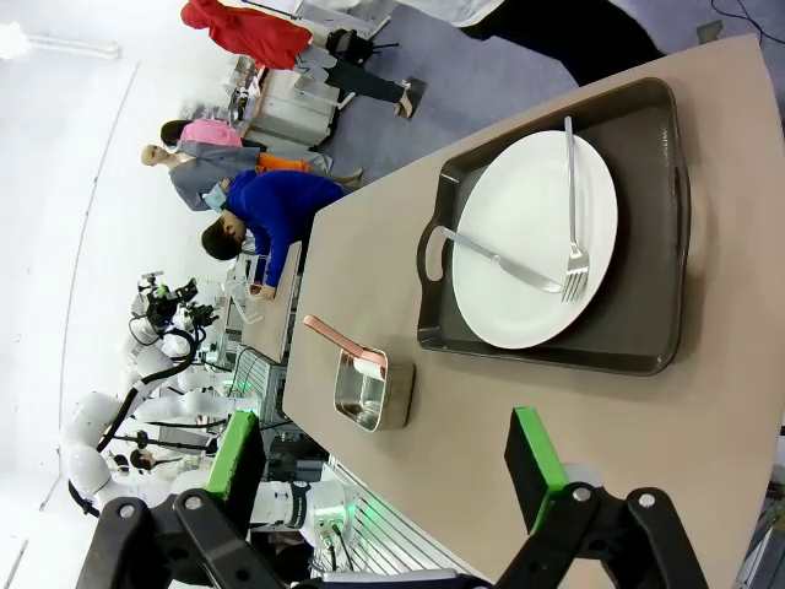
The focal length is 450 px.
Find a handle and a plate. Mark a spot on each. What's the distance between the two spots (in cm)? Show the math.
Handle: at (356, 350), depth ~ 70.6 cm
Plate: at (516, 211), depth ~ 53.0 cm
Gap across the image ~ 28.4 cm
Depth gap = 70.6 - 53.0 = 17.6 cm
Straight-line distance = sqrt(gap across the image**2 + depth gap**2) = sqrt(28.4**2 + 17.6**2) = 33.4 cm
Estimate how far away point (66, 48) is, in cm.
362.7
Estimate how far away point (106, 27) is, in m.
3.63
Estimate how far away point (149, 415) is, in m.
1.86
